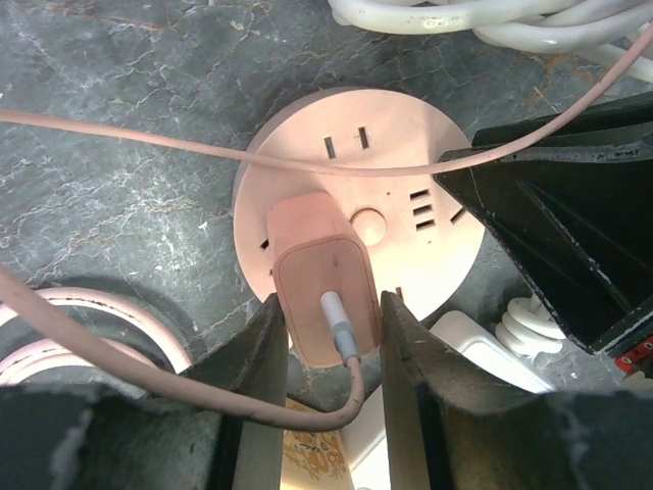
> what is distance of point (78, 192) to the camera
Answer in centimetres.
17.3
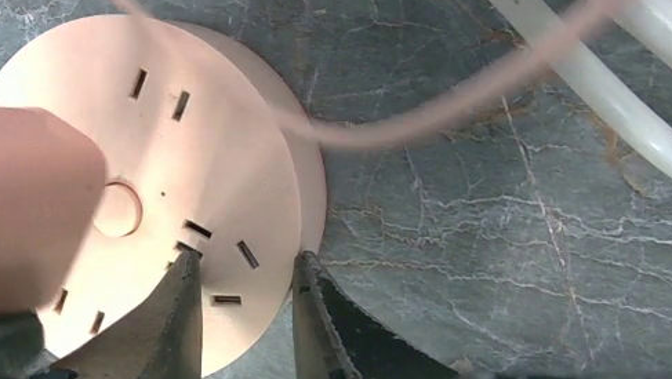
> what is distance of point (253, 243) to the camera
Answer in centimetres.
14.4
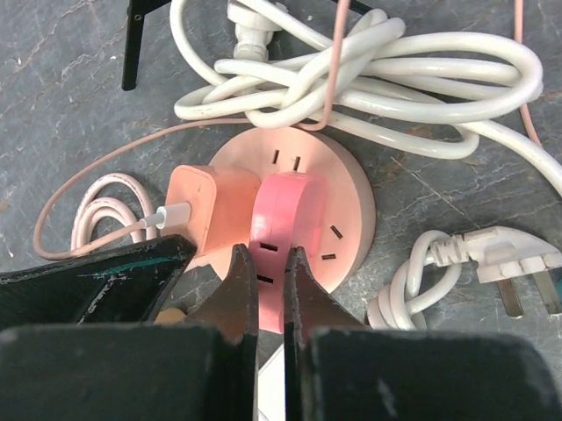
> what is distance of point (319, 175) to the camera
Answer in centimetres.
17.0
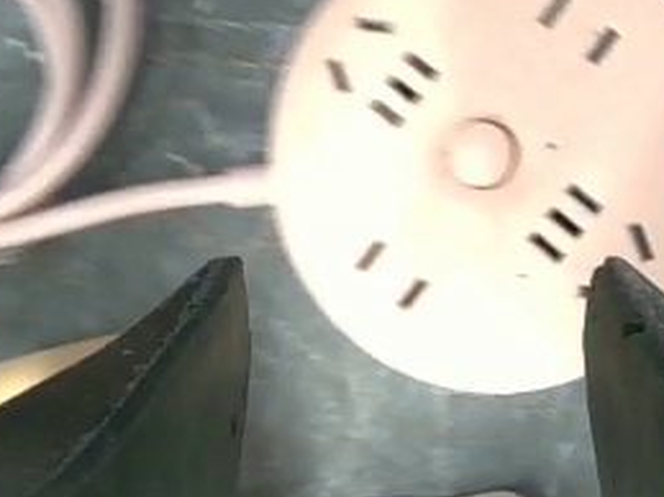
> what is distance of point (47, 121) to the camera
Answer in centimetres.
28.9
